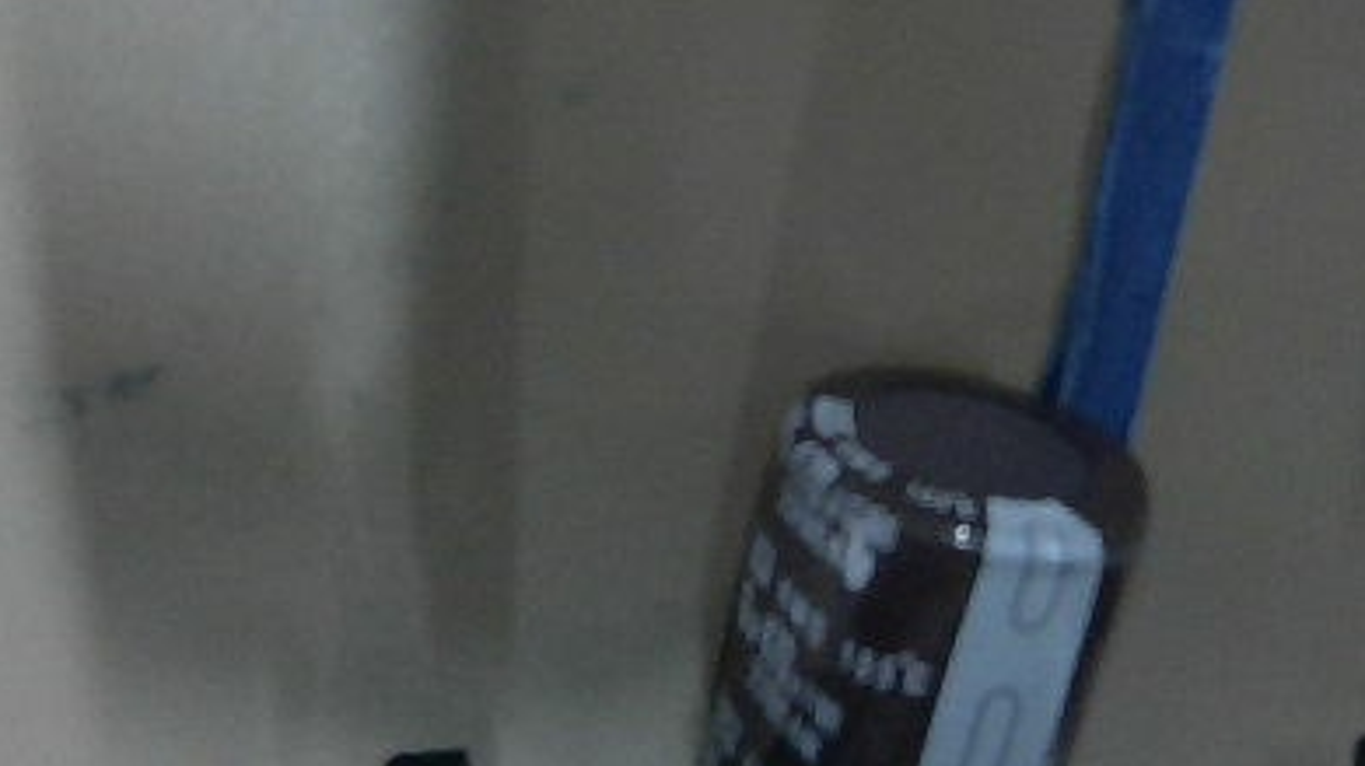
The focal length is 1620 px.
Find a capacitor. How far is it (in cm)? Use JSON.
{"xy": [943, 536], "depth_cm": 11.8}
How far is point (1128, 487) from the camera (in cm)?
13.3
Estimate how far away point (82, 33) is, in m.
0.128
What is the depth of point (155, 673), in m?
0.147
